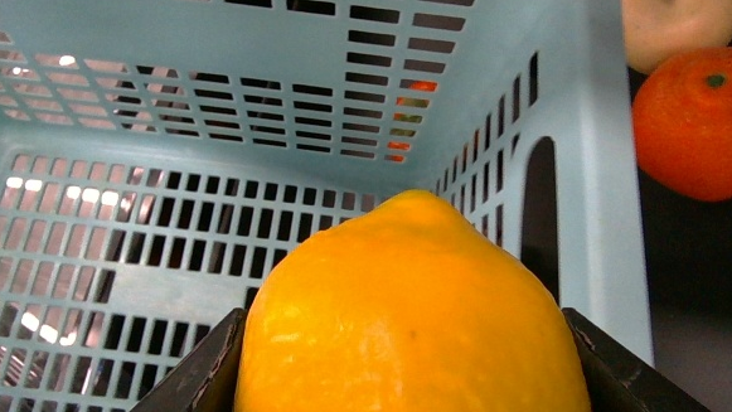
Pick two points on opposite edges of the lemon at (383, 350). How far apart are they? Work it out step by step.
True span ~ 5.4 cm
Opposite edges: (242, 350), (576, 350)
Span in the image = 576 - 242 = 334 px
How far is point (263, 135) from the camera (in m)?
0.326
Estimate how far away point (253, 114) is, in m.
0.316
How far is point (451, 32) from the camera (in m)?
0.234
